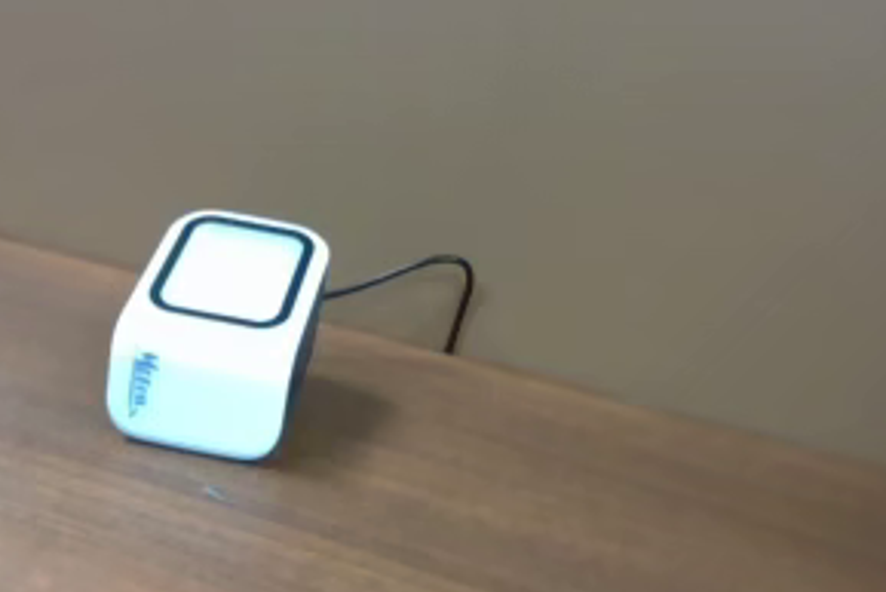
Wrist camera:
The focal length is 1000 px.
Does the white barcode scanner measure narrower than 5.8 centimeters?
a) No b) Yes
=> a
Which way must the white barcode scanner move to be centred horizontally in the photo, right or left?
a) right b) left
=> a
